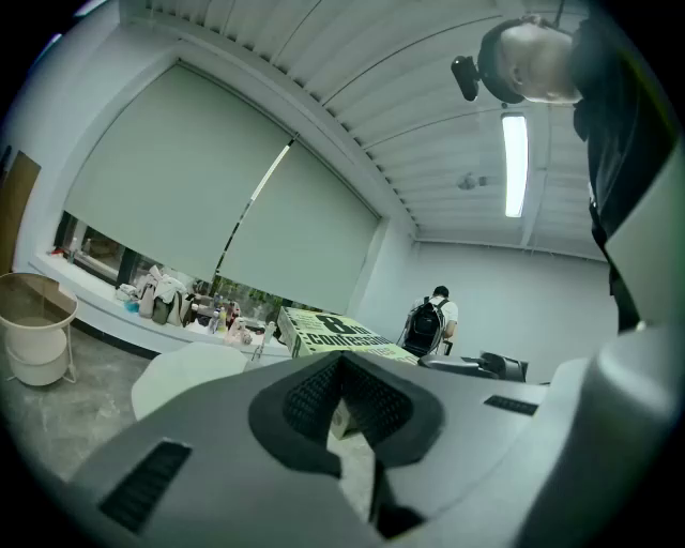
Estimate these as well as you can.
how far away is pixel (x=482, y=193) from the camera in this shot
It's about 1579 millimetres away.
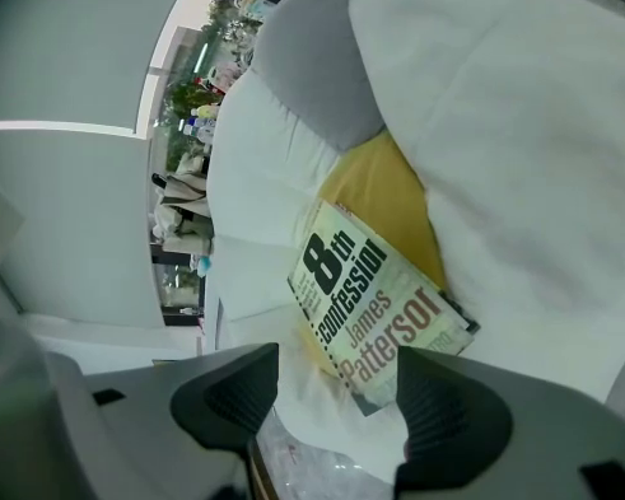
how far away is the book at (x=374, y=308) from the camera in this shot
It's about 187 millimetres away.
